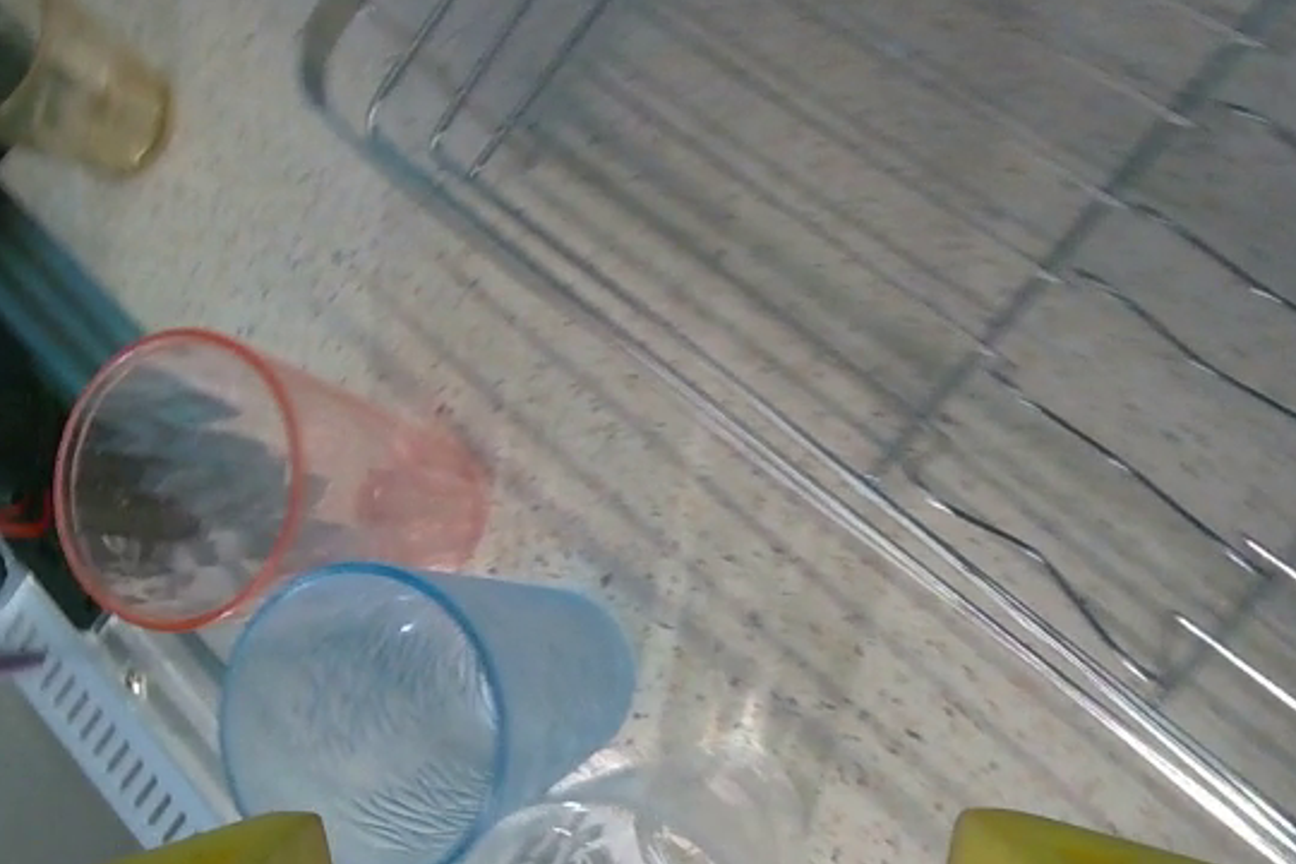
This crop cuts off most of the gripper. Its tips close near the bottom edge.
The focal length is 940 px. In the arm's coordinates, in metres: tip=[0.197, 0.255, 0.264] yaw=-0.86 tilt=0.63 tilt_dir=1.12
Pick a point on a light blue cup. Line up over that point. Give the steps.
Light blue cup: pixel (416, 716)
Going straight down, the gripper lands at: (836, 678)
Error right in the picture ≈ -0.138 m
Error up in the picture ≈ -0.010 m
Picture right, in the arm's axes = (cos(yaw), sin(yaw)) = (cos(-0.86), sin(-0.86)) = (0.652, -0.758)
Picture up, in the arm's axes = (-sin(yaw), cos(yaw)) = (0.758, 0.652)
Move = error right · picture right + error up · picture up = -0.138 · (0.652, -0.758) + (-0.010) · (0.758, 0.652) = (-0.098, 0.098) m
Target = tip + move = (0.197, 0.255) + (-0.098, 0.098) = (0.099, 0.353) m
Length of the move = √((-0.098)² + 0.098²) = 0.139 m
Lined up before the move (within 0.02 m)? 0.139 ≥ 0.02, so no
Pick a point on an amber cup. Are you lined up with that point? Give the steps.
Amber cup: pixel (32, 54)
Going straight down, the gripper lands at: (836, 678)
Error right in the picture ≈ -0.304 m
Error up in the picture ≈ 0.254 m
Picture right, in the arm's axes = (cos(yaw), sin(yaw)) = (cos(-0.86), sin(-0.86)) = (0.652, -0.758)
Picture up, in the arm's axes = (-sin(yaw), cos(yaw)) = (0.758, 0.652)
Move = error right · picture right + error up · picture up = -0.304 · (0.652, -0.758) + 0.254 · (0.758, 0.652) = (-0.006, 0.396) m
Target = tip + move = (0.197, 0.255) + (-0.006, 0.396) = (0.191, 0.651) m
Length of the move = √((-0.006)² + 0.396²) = 0.396 m
Lined up (within 0.02 m)? 0.396 ≥ 0.02, so no
